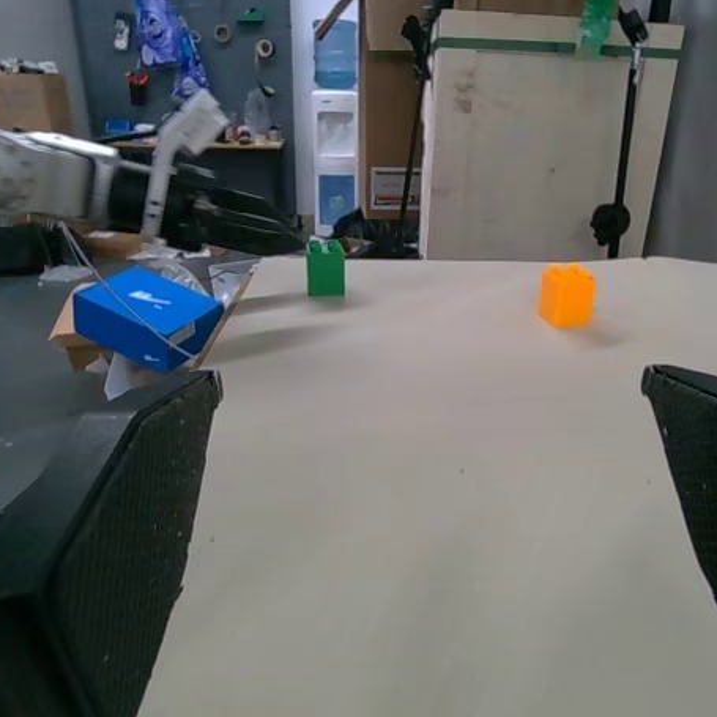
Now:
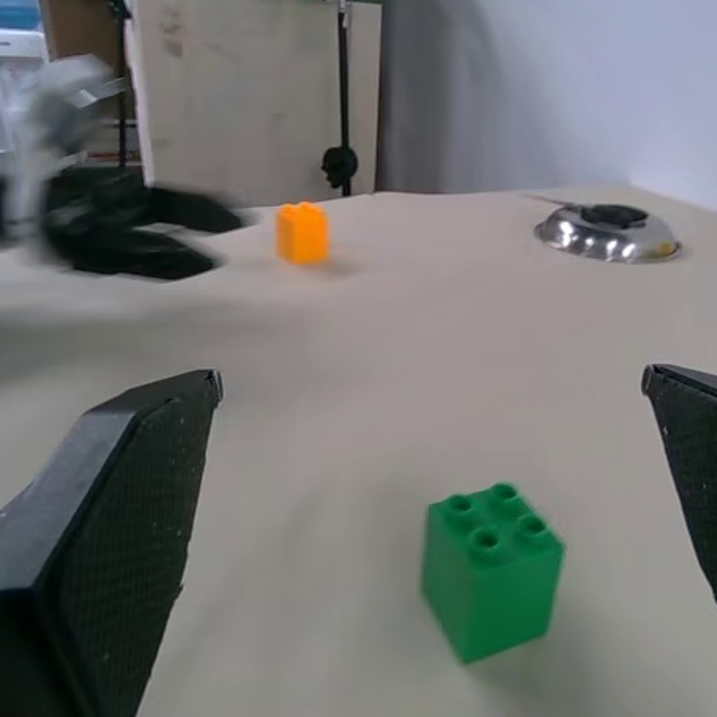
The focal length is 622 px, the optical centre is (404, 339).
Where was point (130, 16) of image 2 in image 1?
[430, 77]
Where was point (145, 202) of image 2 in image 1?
moved
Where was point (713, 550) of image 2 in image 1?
on the gripper
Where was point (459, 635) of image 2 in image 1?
out of view
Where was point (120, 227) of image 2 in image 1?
moved
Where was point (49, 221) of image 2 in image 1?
moved
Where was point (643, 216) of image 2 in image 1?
out of view
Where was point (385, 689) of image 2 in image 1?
out of view
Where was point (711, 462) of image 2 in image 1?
on the gripper
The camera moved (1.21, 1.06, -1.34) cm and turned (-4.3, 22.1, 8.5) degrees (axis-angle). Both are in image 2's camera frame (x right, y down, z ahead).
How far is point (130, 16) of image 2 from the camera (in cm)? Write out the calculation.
Same point in image 1: (430, 77)
Lens distortion: small
Corrected for the turn = (430, 77) rotated by (4.3, -22.1, -8.5) degrees = (129, 15)
Shift in x = 129 − 130 = -1 px, too small to triangulate
Depth ≈ 107.9 cm
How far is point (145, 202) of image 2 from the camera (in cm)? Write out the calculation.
Same point in image 1: it moved, so can't triangulate
Depth ≈ 36.2 cm
